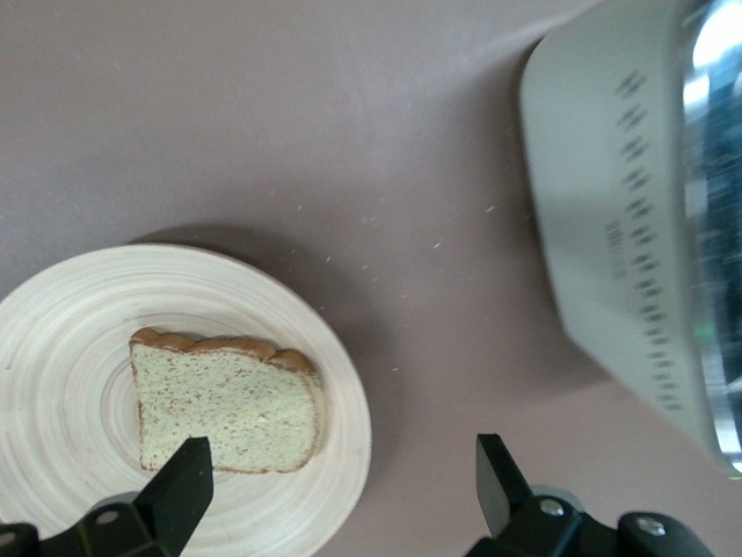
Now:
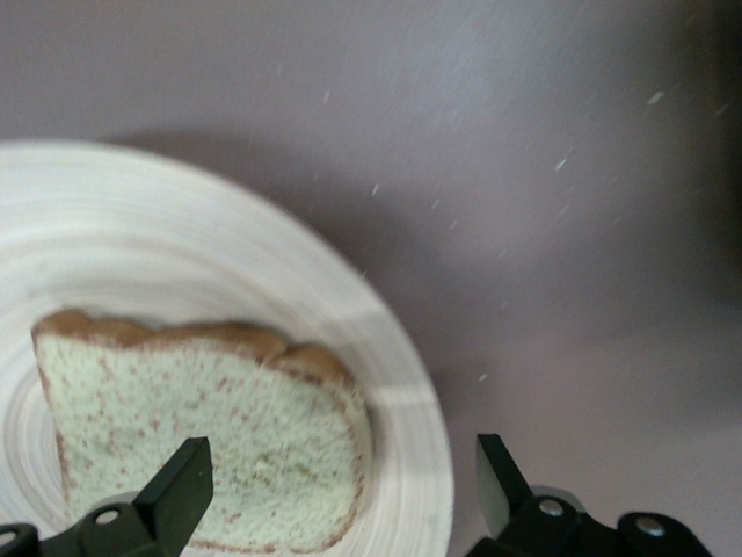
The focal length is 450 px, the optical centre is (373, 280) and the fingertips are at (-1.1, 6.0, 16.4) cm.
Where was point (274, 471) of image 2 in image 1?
[268, 423]
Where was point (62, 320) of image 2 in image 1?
[145, 335]
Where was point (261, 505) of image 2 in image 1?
[260, 443]
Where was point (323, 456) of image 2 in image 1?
[296, 414]
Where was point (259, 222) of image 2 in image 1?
[261, 284]
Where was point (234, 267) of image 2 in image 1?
[247, 307]
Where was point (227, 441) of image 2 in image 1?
[241, 406]
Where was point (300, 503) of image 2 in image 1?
[283, 441]
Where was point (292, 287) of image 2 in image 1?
[280, 319]
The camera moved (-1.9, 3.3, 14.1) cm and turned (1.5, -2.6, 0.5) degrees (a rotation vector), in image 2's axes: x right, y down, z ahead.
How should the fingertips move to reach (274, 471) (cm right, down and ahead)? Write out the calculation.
In image 1: (268, 423)
Lens distortion: small
Without the rotation = (268, 423) rotated by (-1.5, 2.6, -0.5) degrees = (290, 435)
Parallax in y = 435 - 471 = -36 px
Pixels from centre = 435 - 280 = 155 px
Depth = (focal length × move down - pixels from centre × move ahead) / parallax = (450 × 3.3 - 155 × 14.1) / (-36) = (1485 - 2185.5) / (-36) = -700.5 / (-36) = 19.5 cm
Right of the camera = (x - centre x) × depth / focal length = (274 - 373) × 19.5 / 450 = -4.3 cm
Down from the camera = (y - centre y) × depth / focal length = (471 - 280) × 19.5 / 450 = 8.3 cm
From the fingertips = (right, down, depth) - fingertips = (-4.3, 8.3, 19.5) - (-1.1, 6.0, 16.4) = (-3.2, 2.3, 3.1) cm
Would the fingertips close on that exact spot? no
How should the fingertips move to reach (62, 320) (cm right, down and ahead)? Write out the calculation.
In image 1: (145, 335)
Lens distortion: small
Without the rotation = (145, 335) rotated by (-1.5, 2.6, -0.5) degrees = (170, 348)
Parallax in x = 170 - 62 = 108 px
Pixels from centre = 170 - 373 = -203 px
Depth = (focal length × move right - pixels from centre × move ahead) / parallax = (450 × (-1.9) - (-203) × 14.1) / 108 = (-855 - (-2862.3)) / 108 = 2007.3 / 108 = 18.6 cm
Right of the camera ≈ -13.1 cm
Down from the camera ≈ 1.7 cm
From the fingertips = (right, down, depth) - fingertips = (-13.1, 1.7, 18.6) - (-1.1, 6.0, 16.4) = (-12.0, -4.3, 2.2) cm
Would the fingertips close on that exact spot? no
